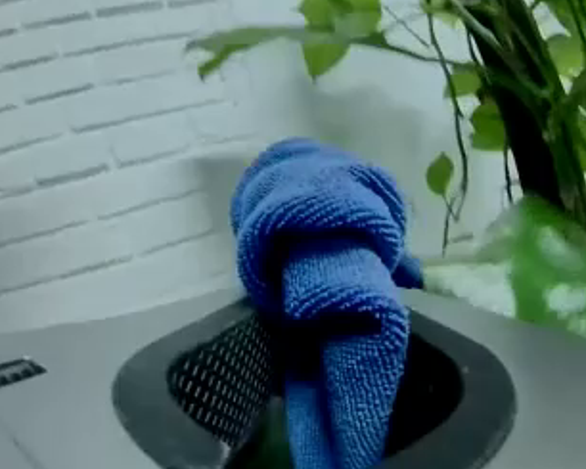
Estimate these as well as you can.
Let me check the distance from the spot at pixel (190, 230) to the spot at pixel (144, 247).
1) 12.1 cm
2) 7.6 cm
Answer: 2) 7.6 cm
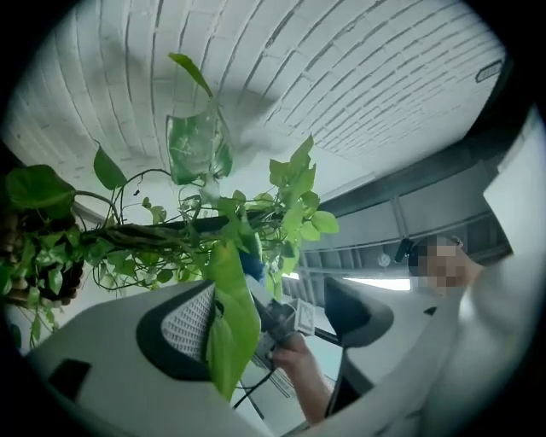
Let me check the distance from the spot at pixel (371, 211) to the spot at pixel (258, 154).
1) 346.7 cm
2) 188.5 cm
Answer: 2) 188.5 cm
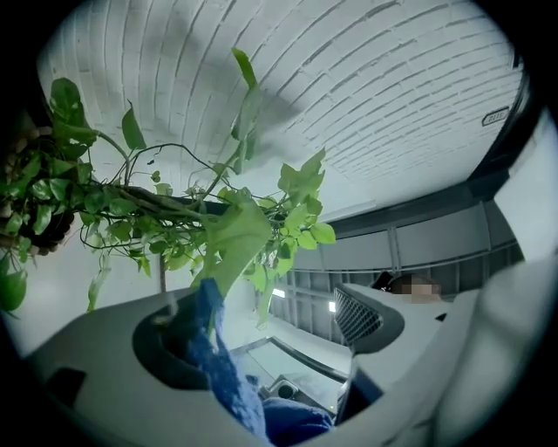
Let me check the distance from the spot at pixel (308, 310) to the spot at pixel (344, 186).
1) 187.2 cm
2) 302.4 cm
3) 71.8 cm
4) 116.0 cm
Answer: 2) 302.4 cm
